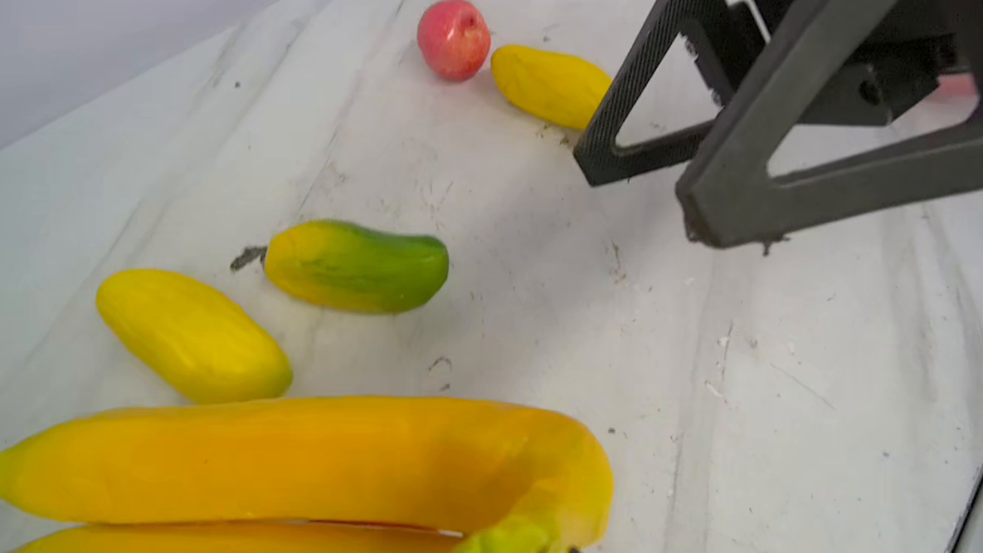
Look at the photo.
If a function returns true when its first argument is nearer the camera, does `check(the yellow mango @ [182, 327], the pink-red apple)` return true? yes
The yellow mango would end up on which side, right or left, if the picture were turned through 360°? left
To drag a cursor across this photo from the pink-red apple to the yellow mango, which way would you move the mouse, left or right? left
